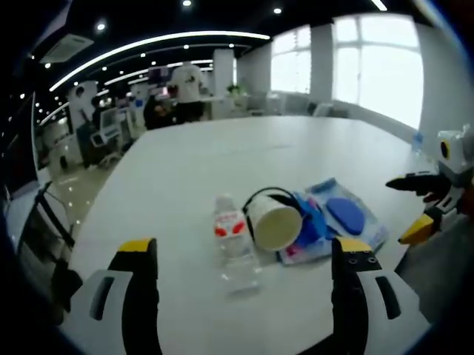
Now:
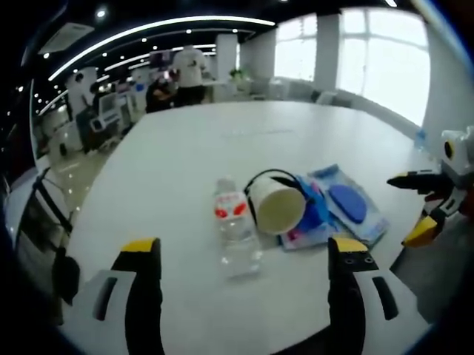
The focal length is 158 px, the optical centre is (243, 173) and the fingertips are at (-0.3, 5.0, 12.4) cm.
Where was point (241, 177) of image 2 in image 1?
[238, 195]
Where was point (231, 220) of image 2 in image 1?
[230, 239]
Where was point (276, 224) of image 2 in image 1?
[274, 241]
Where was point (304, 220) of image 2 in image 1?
[302, 236]
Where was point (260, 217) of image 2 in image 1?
[258, 235]
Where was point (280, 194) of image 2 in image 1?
[277, 212]
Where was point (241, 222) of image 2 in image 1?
[240, 240]
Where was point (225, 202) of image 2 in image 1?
[224, 221]
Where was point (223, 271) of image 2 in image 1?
[223, 287]
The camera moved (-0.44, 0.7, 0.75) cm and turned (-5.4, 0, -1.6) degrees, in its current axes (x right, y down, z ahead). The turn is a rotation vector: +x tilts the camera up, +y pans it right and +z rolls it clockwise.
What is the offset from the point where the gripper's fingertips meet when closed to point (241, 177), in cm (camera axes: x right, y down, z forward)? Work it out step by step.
Match in image 1: (238, 195)
Lens distortion: small
Corrected for the turn = (238, 195) rotated by (5.4, 0, 1.6) degrees = (238, 180)
Shift in x = 238 − 241 = -3 px, too small to triangulate
Depth by eye ≈ 35.3 cm
Right of the camera = (x − centre x) × depth / focal length = (241 − 243) × 35.3 / 158 = -0.4 cm
Down from the camera = (y − centre y) × depth / focal length = (177 − 173) × 35.3 / 158 = 0.9 cm
Offset = (right, down, depth) − fingertips = (-0.4, 0.9, 35.3) − (-0.3, 5.0, 12.4) = (-0.1, -4.1, 22.9) cm
Between the fingers? no
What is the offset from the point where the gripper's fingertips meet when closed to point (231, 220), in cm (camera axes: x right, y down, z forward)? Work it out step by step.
Match in image 1: (230, 239)
Lens distortion: small
Corrected for the turn = (230, 239) rotated by (5.4, 0, 1.6) degrees = (229, 222)
Shift in x = 229 − 231 = -2 px, too small to triangulate
Depth by eye ≈ 19.4 cm
Right of the camera ≈ -1.5 cm
Down from the camera ≈ 6.0 cm
Offset = (right, down, depth) − fingertips = (-1.5, 6.0, 19.4) − (-0.3, 5.0, 12.4) = (-1.2, 1.0, 7.0) cm
Between the fingers? no
